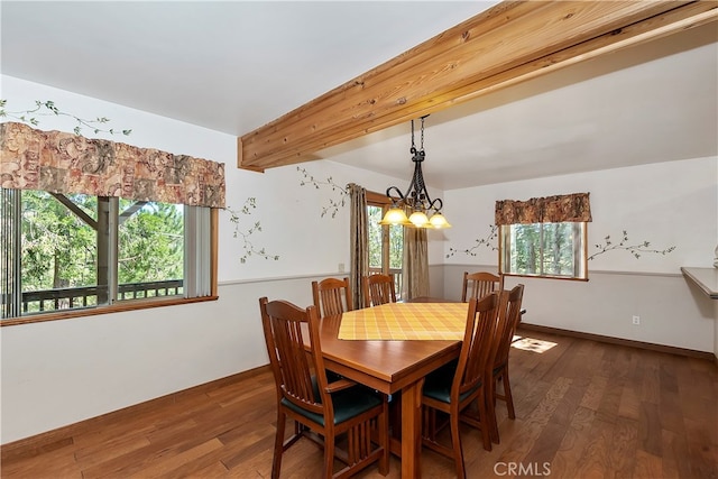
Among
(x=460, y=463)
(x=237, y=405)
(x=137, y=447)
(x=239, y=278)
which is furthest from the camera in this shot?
(x=239, y=278)

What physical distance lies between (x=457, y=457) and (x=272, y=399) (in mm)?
1648

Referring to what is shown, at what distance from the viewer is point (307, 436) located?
202cm

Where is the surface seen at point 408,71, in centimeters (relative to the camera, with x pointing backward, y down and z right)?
(-171, -92, 27)

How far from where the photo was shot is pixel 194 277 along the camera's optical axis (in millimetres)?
2820

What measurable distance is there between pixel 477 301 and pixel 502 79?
3.58 feet

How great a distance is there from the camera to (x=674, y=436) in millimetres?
2148

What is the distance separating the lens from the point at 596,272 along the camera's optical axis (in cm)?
430

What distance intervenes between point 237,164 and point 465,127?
2198 millimetres

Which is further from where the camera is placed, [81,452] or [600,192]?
[600,192]

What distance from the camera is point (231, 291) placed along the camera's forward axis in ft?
9.99

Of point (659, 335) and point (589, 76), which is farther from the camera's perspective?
point (659, 335)

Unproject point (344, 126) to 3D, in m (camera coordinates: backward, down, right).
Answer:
(-2.08, -0.76, -0.09)

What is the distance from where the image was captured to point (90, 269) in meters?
2.35

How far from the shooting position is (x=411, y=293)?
189 inches

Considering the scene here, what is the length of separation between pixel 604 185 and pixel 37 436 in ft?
20.5

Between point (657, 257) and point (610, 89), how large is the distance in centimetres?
301

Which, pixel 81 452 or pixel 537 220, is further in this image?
pixel 537 220

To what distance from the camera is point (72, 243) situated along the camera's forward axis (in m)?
2.26

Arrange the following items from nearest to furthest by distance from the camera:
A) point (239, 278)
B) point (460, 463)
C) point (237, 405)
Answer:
point (460, 463), point (237, 405), point (239, 278)

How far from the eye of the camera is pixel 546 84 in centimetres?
205

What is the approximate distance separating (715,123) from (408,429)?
11.8 ft

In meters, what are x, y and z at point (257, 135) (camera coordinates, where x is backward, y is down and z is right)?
(-2.88, -0.96, -0.94)
